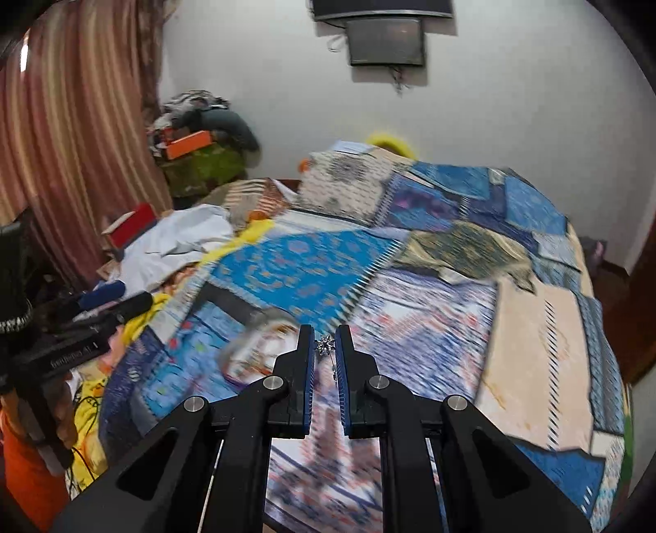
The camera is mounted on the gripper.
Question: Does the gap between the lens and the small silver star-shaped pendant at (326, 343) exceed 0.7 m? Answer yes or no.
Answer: No.

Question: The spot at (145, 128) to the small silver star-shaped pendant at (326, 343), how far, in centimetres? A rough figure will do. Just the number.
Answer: 193

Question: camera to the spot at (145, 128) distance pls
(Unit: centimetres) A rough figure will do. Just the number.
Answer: 127

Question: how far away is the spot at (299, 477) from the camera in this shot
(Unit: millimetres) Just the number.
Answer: 132

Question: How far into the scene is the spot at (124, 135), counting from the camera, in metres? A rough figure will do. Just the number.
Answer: 1.16

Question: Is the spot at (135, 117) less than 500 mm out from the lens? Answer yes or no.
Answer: No.

